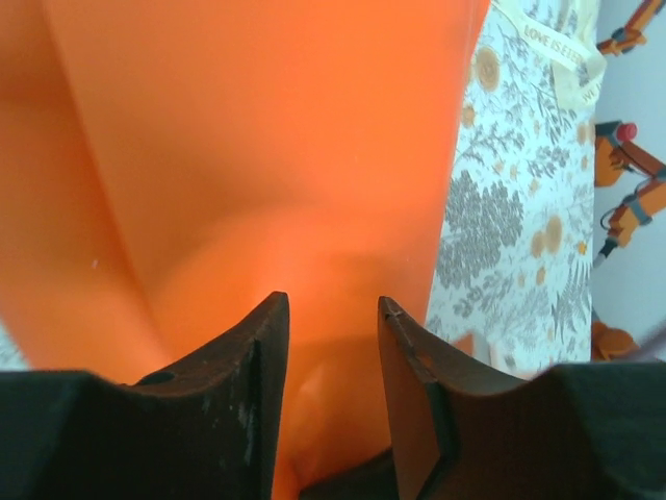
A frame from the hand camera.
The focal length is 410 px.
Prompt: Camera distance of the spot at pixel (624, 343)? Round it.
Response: I'd say 24 inches.

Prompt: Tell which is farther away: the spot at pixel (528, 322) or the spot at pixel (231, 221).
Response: Farther: the spot at pixel (528, 322)

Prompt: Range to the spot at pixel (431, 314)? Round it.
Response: 14 inches, roughly.

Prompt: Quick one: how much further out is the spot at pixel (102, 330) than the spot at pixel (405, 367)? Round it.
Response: by 4 inches

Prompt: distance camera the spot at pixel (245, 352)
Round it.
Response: I'd estimate 4 inches.

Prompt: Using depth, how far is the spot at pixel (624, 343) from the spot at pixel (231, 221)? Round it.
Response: About 26 inches, straight-line.

